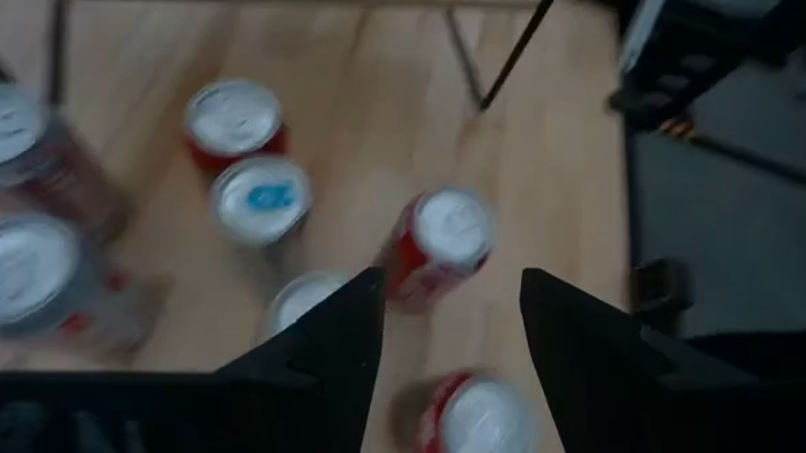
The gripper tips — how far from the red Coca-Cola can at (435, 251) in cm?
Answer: 15.9 centimeters
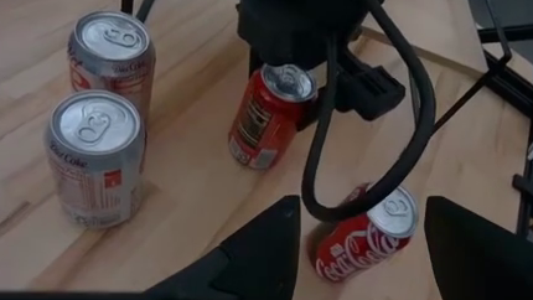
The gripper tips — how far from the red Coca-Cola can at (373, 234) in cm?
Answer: 22.6 centimeters
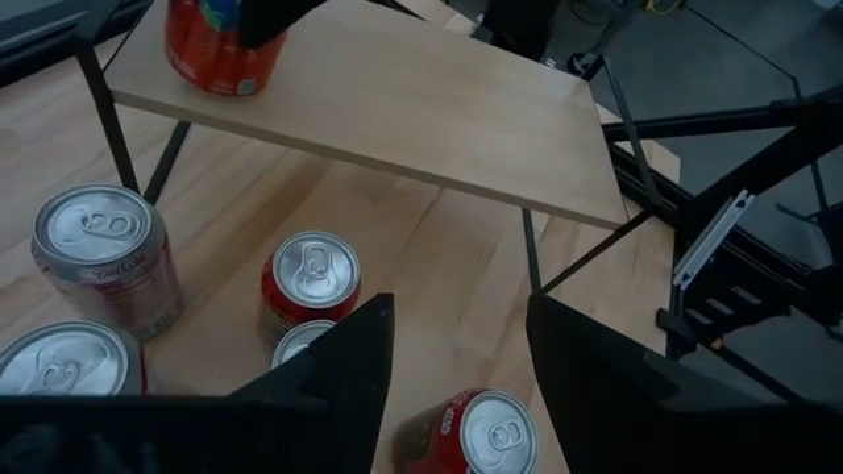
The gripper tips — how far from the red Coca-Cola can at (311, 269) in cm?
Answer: 17.9 centimeters
